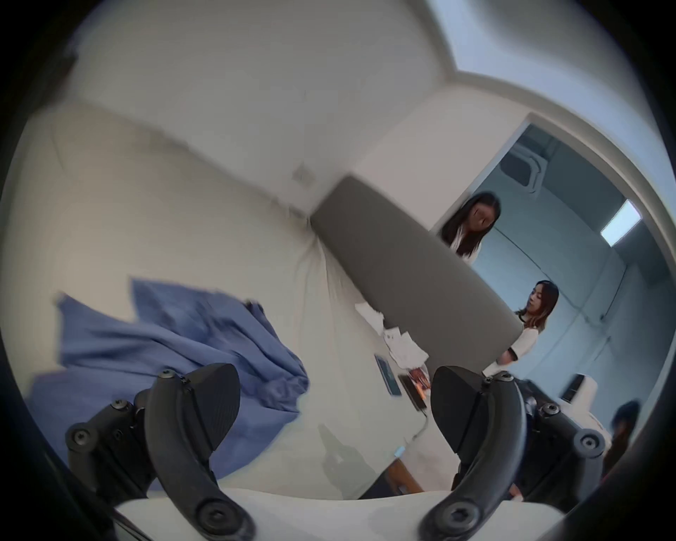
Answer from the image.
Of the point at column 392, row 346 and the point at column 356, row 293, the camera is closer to the point at column 392, row 346.
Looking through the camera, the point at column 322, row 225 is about 55.7 inches away.
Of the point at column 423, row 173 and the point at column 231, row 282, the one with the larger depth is the point at column 423, row 173.
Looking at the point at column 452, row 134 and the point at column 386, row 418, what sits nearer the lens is the point at column 386, row 418.
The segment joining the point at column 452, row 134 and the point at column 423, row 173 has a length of 16.7 inches.
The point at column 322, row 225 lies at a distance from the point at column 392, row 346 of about 37.4 inches.
